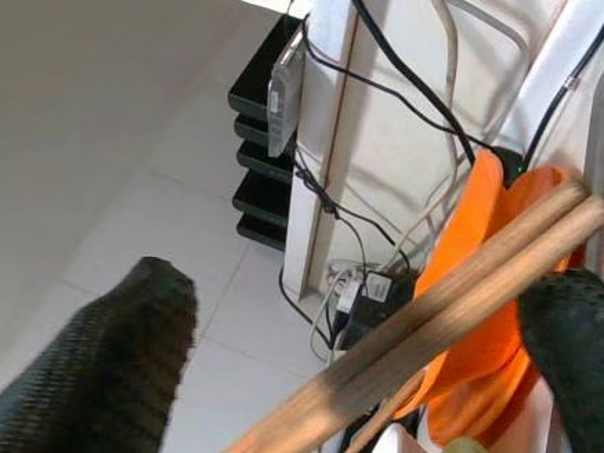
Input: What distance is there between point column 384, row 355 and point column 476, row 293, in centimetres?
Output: 2.3 centimetres
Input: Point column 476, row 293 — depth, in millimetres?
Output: 98 millimetres
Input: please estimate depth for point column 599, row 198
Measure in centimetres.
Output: 8.9 centimetres
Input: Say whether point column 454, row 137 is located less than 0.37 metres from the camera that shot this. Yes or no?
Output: no
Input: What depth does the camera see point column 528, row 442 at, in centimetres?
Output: 28.7 centimetres
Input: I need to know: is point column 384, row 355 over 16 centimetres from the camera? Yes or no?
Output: no
